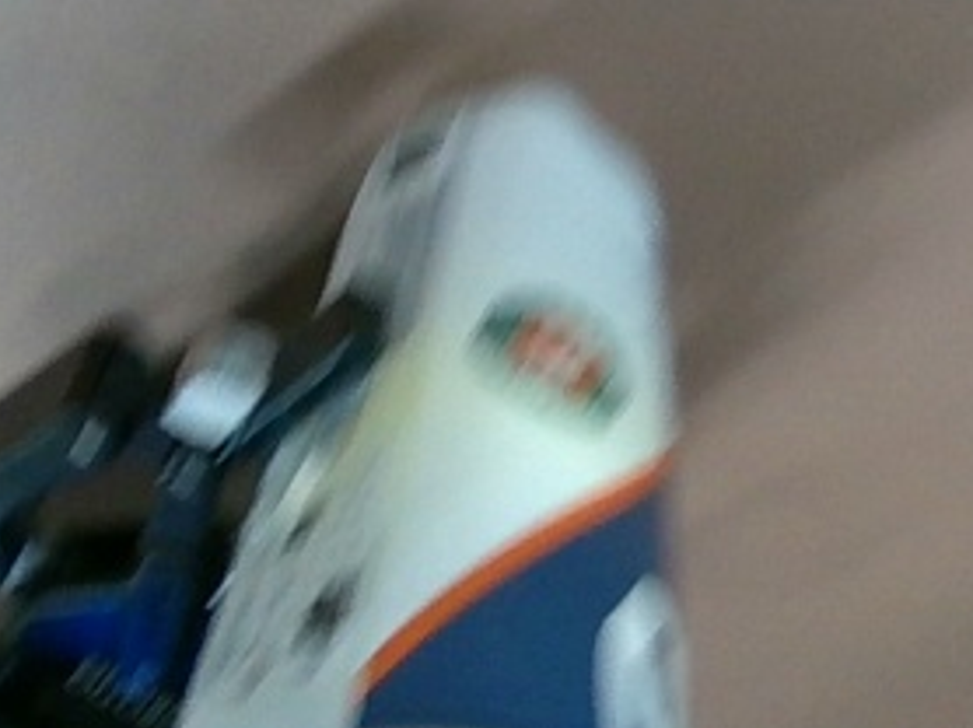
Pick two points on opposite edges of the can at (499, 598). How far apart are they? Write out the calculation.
Actual span ~ 7.2 cm
Edges: (218, 598), (673, 598)
Span in pixels = 673 - 218 = 455 px
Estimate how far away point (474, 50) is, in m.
0.32
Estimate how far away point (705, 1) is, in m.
0.31
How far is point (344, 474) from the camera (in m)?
0.22
